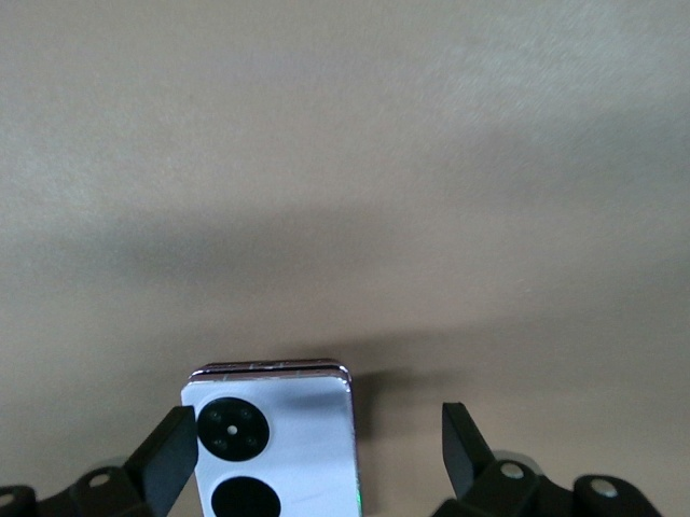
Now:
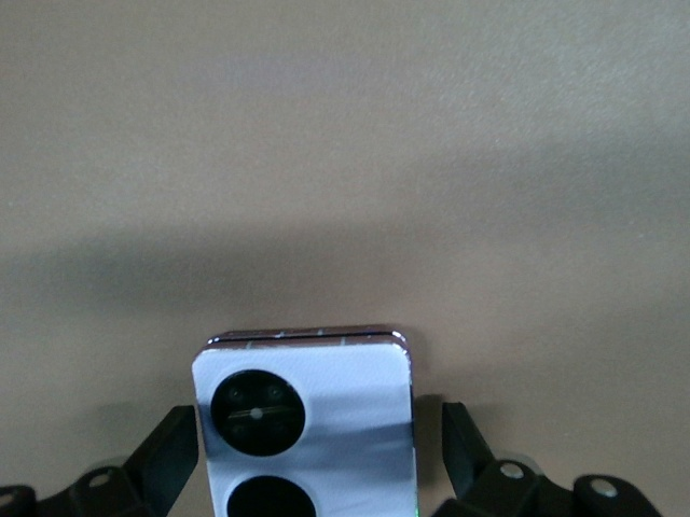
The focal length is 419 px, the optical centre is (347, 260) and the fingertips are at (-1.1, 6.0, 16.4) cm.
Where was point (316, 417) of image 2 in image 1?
[278, 431]
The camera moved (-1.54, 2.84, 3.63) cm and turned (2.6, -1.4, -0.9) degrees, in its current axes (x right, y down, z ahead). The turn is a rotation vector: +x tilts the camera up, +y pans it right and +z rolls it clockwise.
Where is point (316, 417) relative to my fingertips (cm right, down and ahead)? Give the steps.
Same point in image 1: (278, 431)
Lens distortion: small
Without the rotation = (278, 431) rotated by (-2.6, 1.4, 0.9) degrees = (284, 452)
Parallax in y = 452 − 417 = 35 px
Pixels from centre = 452 − 260 = 192 px
Depth = (focal length × move down − pixels from centre × move ahead) ÷ parallax = (419 × 2.84 − 192 × 3.63) ÷ 35 = (1189.96 − 696.96) ÷ 35 = 493 ÷ 35 = 14.1 cm
Right of the camera = (x − centre x) × depth ÷ focal length = (316 − 347) × 14.1 ÷ 419 = -1.0 cm
Down from the camera = (y − centre y) × depth ÷ focal length = (417 − 260) × 14.1 ÷ 419 = 5.3 cm
From the fingertips = (right, down, depth) − fingertips = (-1.0, 5.3, 14.1) − (-1.1, 6.0, 16.4) = (0.1, -0.7, -2.3) cm
Is that point where the fingertips would close? yes
